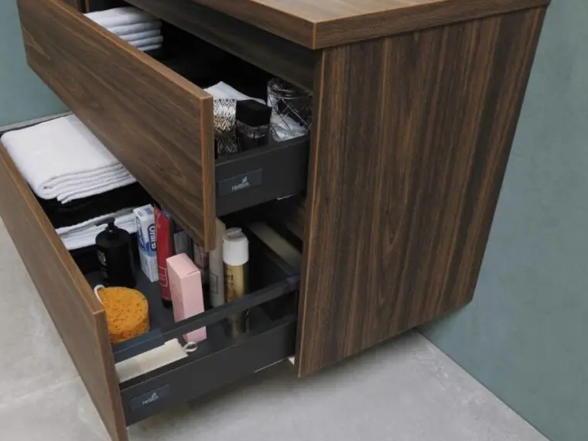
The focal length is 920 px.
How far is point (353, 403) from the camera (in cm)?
161.0
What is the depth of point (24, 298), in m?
1.886
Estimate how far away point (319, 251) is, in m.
1.339
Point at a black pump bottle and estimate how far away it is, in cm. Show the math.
Pixel: (115, 255)
Opposite edges: (107, 217), (123, 286)
Size in pixels = sqrt((123 - 107)^2 + (286 - 217)^2) = 71 px
Physical size: about 12.5 cm
Depth = focal length * physical size / size in pixels = 920 * 12.5 / 71 = 162.0 cm
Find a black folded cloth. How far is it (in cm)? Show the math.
Pixel: (94, 205)
Opposite edges: (46, 215), (149, 195)
Size in pixels = sqrt((149 - 46)^2 + (215 - 195)^2) = 105 px
Physical size: about 19.3 cm
Depth = focal length * physical size / size in pixels = 920 * 19.3 / 105 = 169.1 cm
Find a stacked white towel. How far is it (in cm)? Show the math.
Pixel: (65, 160)
Opposite edges: (1, 138), (131, 182)
Size in pixels = sqrt((131 - 1)^2 + (182 - 138)^2) = 137 px
Physical size: about 25.4 cm
Depth = focal length * physical size / size in pixels = 920 * 25.4 / 137 = 170.6 cm
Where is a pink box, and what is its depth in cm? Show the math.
Pixel: (186, 292)
Opposite edges: (179, 254), (195, 340)
Size in pixels = sqrt((195 - 179)^2 + (340 - 254)^2) = 87 px
Physical size: about 14.1 cm
Depth = focal length * physical size / size in pixels = 920 * 14.1 / 87 = 149.1 cm
